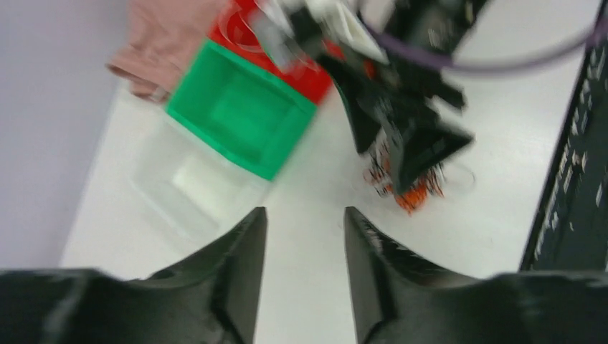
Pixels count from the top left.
Question: need width of the bright green tray at pixel (235, 104)
Answer: 0.119 m

Question: What is the longest dimension of the bright green tray at pixel (235, 104)?
Answer: 0.185 m

